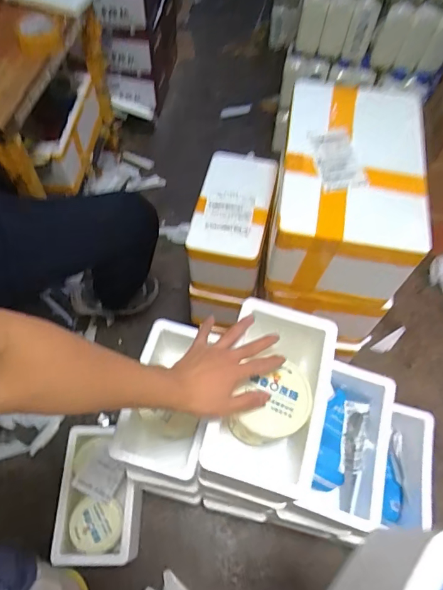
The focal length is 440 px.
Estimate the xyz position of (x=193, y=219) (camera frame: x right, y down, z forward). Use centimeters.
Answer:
(-5.6, -15.2, 88.1)

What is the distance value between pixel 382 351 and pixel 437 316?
0.223 meters

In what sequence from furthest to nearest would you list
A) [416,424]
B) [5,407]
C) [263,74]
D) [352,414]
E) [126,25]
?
1. [263,74]
2. [126,25]
3. [416,424]
4. [352,414]
5. [5,407]

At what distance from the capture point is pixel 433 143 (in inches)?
46.22

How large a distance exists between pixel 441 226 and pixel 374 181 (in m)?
0.727

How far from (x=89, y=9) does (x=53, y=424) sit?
1129mm

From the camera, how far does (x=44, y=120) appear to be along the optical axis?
1430mm

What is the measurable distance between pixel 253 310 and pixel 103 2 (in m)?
1.236

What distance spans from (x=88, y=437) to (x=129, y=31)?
1317 mm

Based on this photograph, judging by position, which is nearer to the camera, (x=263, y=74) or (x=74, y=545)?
(x=74, y=545)

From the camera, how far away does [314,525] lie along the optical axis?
82.1cm

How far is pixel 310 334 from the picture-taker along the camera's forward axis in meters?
0.676

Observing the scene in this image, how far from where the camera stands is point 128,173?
159.4 centimetres

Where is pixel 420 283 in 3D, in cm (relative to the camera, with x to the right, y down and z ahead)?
(64.9, -3.7, 143.5)

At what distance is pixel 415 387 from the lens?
1262 mm

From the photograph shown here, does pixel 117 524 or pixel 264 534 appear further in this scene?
pixel 264 534

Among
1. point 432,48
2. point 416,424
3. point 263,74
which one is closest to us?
point 416,424

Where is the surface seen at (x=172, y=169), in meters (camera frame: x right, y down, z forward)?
(-0.185, -0.472, 1.653)

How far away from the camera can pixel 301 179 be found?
71.7 centimetres

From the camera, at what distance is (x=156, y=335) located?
822mm

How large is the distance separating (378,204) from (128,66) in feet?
4.114

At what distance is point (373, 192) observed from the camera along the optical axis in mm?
689

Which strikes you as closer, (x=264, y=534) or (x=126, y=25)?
(x=264, y=534)
